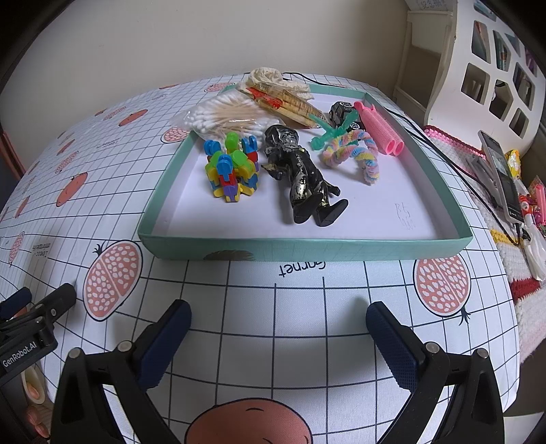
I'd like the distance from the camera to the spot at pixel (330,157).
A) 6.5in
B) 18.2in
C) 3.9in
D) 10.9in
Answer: A
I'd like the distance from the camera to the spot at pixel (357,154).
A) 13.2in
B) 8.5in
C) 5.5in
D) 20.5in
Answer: C
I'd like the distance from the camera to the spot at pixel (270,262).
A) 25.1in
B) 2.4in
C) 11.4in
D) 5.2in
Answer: D
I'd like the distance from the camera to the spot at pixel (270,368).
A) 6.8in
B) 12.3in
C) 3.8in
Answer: C
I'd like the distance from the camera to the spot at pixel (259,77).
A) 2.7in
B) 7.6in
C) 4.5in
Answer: B
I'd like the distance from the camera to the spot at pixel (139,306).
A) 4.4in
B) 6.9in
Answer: A
